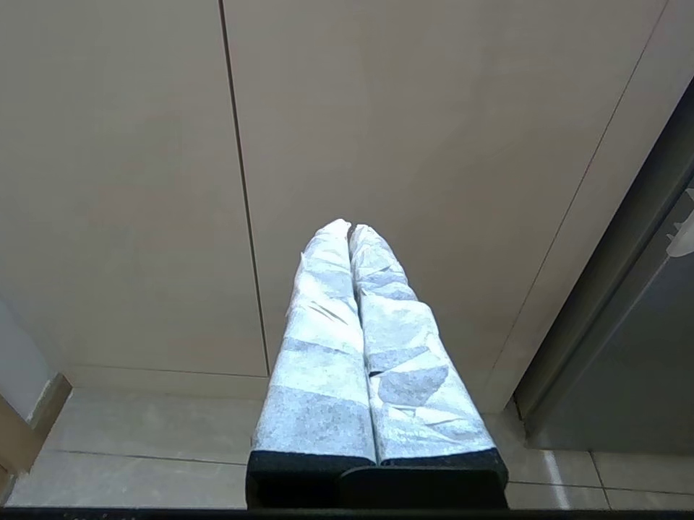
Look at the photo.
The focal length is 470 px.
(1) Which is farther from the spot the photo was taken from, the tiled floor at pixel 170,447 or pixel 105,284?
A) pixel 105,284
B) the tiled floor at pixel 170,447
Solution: B
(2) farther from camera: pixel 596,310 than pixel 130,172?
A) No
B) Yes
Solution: B
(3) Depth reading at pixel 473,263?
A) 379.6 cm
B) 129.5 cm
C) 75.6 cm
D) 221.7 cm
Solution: C
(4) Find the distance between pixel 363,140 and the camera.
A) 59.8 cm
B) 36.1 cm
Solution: A
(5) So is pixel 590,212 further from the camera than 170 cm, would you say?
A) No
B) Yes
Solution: A
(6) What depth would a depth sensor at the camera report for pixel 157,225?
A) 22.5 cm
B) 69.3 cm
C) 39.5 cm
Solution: B
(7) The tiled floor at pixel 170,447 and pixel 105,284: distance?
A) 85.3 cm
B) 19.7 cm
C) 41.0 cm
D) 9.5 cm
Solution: C
